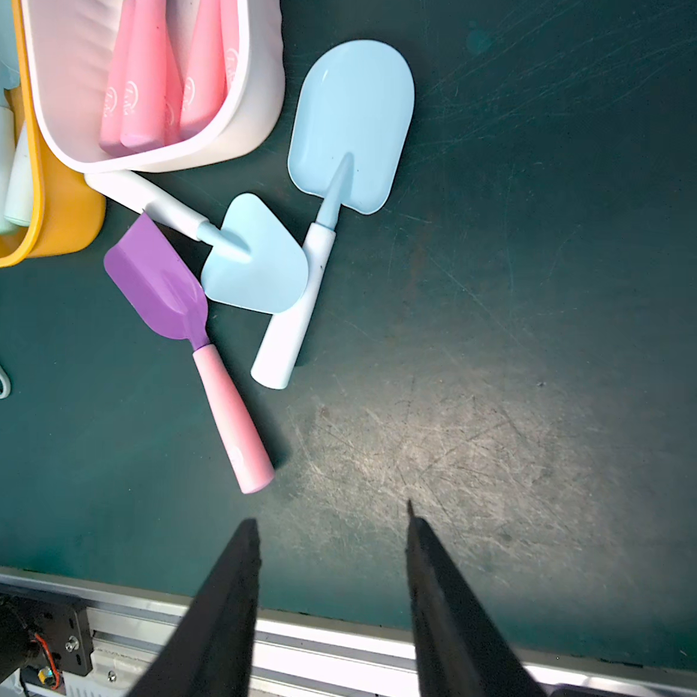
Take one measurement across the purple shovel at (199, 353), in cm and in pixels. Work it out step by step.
True span ~ 19.9 cm
Opposite edges: (125, 233), (273, 473)
Apparent span = sqrt((273 - 125)**2 + (473 - 233)**2) = 282 px
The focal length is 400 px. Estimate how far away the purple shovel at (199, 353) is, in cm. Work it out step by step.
Depth = focal length * true span / apparent span = 400 * 19.9 / 282 = 28.2 cm
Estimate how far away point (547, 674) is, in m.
0.237
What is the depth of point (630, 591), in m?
0.220
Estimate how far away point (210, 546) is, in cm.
32.8
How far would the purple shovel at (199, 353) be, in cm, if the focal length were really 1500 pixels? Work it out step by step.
Depth = focal length * true span / apparent span = 1500 * 19.9 / 282 = 105.9 cm
